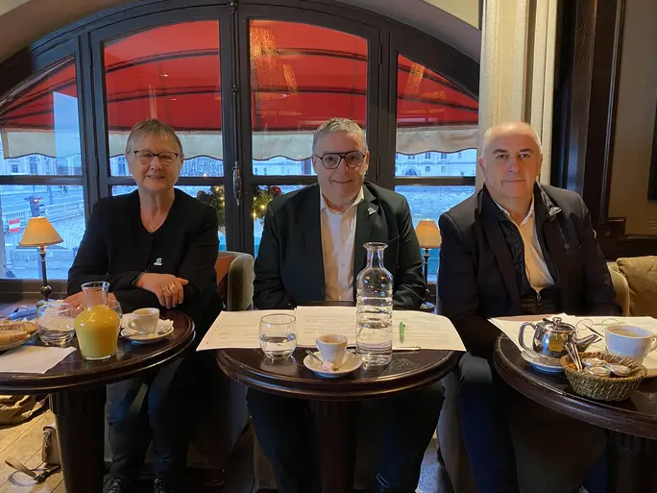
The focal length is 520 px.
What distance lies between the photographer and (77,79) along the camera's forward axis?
3.77 metres

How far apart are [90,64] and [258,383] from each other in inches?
135

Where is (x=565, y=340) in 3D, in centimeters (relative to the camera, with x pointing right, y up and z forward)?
(55, -22, 120)

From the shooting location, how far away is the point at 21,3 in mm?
3242

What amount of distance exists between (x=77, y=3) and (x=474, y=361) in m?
3.49

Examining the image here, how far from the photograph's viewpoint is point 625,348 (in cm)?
117

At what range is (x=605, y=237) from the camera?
2504mm

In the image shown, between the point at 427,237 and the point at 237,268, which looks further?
the point at 427,237

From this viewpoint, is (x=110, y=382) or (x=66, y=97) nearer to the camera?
(x=110, y=382)

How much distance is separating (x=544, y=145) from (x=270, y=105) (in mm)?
1924

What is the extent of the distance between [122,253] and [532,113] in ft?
7.05

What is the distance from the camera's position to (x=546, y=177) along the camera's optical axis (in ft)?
8.96

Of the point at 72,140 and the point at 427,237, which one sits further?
the point at 72,140

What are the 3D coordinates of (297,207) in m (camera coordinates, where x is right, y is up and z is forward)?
(-0.11, 0.14, 1.90)

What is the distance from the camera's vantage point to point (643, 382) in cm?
113

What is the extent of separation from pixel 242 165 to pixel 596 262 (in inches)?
101

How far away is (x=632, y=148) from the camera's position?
8.00 ft

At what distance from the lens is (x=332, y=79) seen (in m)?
3.75

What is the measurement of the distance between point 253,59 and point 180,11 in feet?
1.99

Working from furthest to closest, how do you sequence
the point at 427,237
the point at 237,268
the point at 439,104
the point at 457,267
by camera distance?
1. the point at 439,104
2. the point at 427,237
3. the point at 237,268
4. the point at 457,267

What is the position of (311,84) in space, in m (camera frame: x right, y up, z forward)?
(-0.12, 1.19, 3.79)

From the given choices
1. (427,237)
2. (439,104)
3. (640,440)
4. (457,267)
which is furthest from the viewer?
(439,104)

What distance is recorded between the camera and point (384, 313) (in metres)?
1.35
